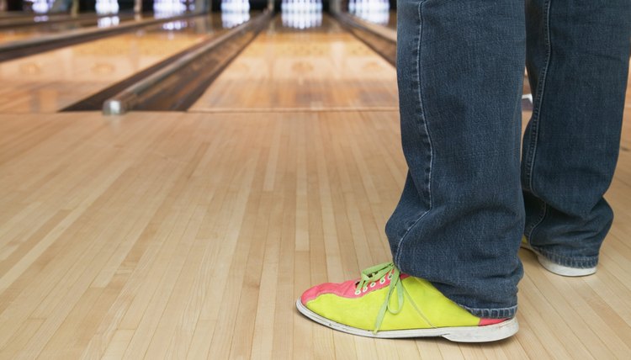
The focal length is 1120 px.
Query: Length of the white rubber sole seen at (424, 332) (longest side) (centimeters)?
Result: 30
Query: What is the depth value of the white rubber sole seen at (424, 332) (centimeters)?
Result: 154
